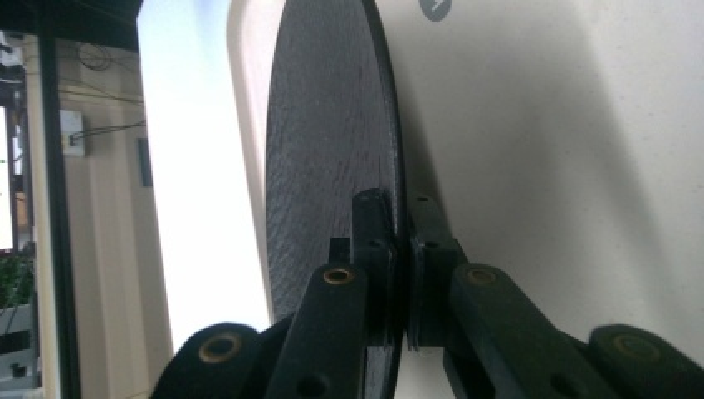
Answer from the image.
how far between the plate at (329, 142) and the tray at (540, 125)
9.0 centimeters
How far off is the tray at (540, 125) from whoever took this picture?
13.1 centimeters, roughly.
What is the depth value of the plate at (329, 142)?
Roughly 17.3 centimeters from the viewpoint.
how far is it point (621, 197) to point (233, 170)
~29.0 centimeters
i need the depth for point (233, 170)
Maybe 32.7 centimeters.
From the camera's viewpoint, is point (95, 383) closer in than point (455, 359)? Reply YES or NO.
NO
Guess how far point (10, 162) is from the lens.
The depth is 140.2 centimeters.
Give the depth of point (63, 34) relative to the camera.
Point (63, 34) sits about 126.2 centimeters away.
